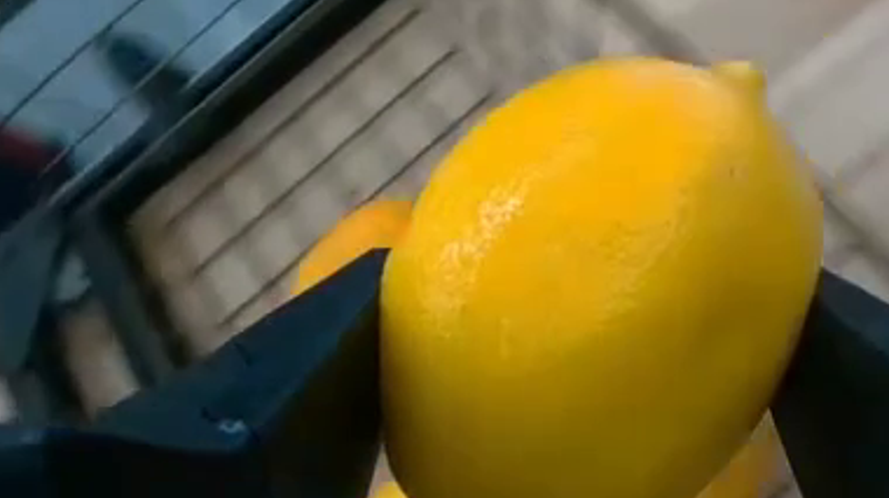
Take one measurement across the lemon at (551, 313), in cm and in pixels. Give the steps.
Physical size ≈ 4.7 cm
Opposite edges: (382, 313), (803, 313)
Apparent size = 803 − 382 = 421 px
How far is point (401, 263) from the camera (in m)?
0.087
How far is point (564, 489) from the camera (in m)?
0.079
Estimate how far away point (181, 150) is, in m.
0.342
